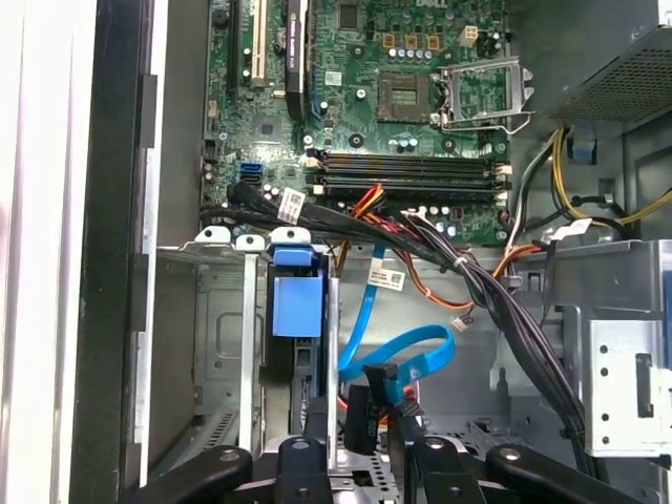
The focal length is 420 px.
What depth would a depth sensor at the camera report for point (551, 26)? Answer in cm. Reply in plain English.
Point (551, 26) lies at roughly 29.5 centimeters from the camera.
Does the camera see point (211, 427) from a shorter distance than point (121, 306)?
No.
Measure point (272, 214) to point (491, 466), straight line. Answer in cm. Reply in plain English.
Taking depth into account, point (272, 214) and point (491, 466) are 19.2 centimeters apart.
Give the depth of point (491, 466) relative to the camera. Answer in cm. Reply in plain English.
Point (491, 466) sits 10.8 centimeters from the camera.
